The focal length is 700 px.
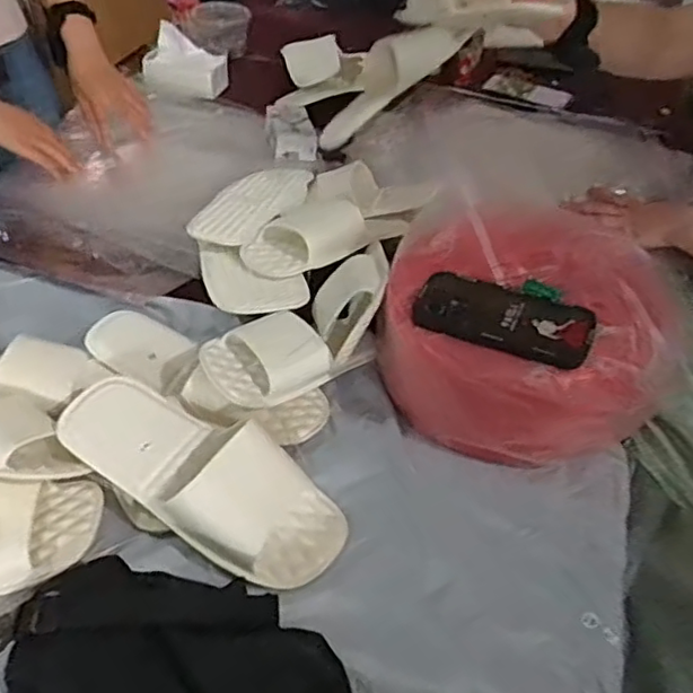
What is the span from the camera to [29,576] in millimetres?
567

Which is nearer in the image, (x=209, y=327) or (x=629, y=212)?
(x=209, y=327)

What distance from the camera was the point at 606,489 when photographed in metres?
0.683

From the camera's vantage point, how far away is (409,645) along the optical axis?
0.543 meters

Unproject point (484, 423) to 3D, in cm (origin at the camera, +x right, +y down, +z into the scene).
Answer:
(12.9, 7.2, 65.2)

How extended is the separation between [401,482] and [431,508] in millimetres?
39

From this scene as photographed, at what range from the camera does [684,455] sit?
27.81 inches

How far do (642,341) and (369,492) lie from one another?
0.927 ft

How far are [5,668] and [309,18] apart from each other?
1425mm

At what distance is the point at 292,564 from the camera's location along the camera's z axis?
0.601 m

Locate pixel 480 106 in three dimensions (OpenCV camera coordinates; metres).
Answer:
(0.217, -0.389, 1.135)

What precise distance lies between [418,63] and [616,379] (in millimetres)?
499

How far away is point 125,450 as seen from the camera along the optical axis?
2.065ft

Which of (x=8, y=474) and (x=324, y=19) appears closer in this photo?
(x=8, y=474)

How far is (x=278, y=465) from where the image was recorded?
2.069 feet

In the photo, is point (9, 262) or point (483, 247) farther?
point (9, 262)

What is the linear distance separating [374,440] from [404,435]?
41 millimetres

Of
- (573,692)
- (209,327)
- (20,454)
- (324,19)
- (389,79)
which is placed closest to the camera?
(573,692)

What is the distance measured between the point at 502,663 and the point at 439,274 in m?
0.362

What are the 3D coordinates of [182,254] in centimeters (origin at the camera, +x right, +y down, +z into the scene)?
(-21.4, -12.0, 91.4)

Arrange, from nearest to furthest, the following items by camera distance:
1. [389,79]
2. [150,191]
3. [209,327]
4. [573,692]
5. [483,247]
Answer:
[573,692]
[483,247]
[209,327]
[389,79]
[150,191]

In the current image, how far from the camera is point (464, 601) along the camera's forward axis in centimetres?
57.3

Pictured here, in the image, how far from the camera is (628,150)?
1.059 metres
